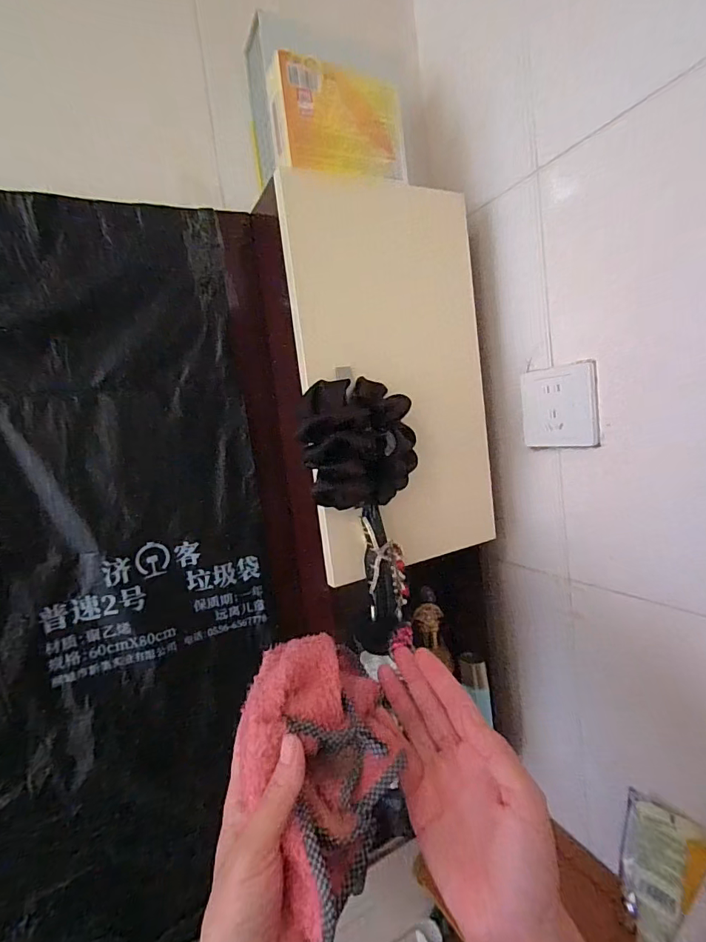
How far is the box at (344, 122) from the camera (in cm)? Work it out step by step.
Endpoints: (269, 112), (399, 112)
Real size ≈ 13.2 cm
Size in pixels = 399 - 269 = 130 px
Focal length ≈ 460 px
Depth = focal length * real size / size in pixels = 460 * 13.2 / 130 = 46.7 cm
